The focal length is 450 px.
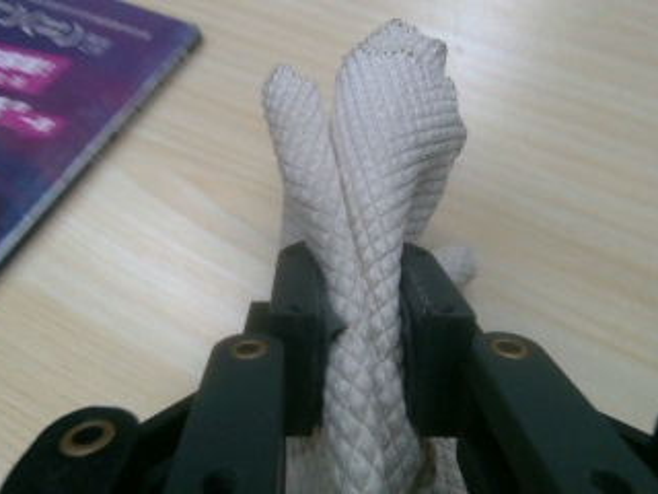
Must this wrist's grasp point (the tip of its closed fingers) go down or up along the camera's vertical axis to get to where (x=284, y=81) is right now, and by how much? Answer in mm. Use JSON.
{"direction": "up", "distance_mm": 40}

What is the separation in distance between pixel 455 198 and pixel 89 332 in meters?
0.14

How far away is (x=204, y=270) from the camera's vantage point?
153 millimetres

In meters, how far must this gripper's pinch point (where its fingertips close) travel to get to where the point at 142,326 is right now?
0.07

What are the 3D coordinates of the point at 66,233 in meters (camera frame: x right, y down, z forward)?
(-0.095, -0.005, 0.158)

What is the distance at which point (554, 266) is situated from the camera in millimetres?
160

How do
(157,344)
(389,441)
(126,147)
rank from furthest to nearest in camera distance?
1. (126,147)
2. (157,344)
3. (389,441)

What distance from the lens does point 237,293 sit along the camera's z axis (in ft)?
0.49

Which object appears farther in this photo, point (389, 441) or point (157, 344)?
point (157, 344)

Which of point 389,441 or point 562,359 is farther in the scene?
point 562,359

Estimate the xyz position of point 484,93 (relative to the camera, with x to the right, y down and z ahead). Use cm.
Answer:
(6.8, -6.7, 19.9)

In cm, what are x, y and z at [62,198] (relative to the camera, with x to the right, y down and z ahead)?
(-10.1, -1.8, 16.4)

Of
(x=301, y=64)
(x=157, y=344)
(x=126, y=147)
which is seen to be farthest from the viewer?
(x=301, y=64)

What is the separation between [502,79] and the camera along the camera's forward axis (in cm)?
20.3

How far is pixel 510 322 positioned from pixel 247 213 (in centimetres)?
9.9

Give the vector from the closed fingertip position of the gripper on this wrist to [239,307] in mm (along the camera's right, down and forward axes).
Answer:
(-34, 14, 35)

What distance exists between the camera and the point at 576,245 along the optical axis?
0.16 metres

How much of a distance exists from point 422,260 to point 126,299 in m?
0.10

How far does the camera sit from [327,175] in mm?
84

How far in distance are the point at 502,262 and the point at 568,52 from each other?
122 millimetres

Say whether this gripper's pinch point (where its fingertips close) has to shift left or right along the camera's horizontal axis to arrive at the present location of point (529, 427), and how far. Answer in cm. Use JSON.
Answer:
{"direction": "right", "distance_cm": 2.0}

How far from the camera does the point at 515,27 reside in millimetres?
221

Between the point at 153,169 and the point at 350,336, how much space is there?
0.13 m

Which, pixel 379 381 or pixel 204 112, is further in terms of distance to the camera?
pixel 204 112

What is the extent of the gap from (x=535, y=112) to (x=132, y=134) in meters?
0.17

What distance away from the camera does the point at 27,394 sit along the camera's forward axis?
0.13m

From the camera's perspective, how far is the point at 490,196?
173mm
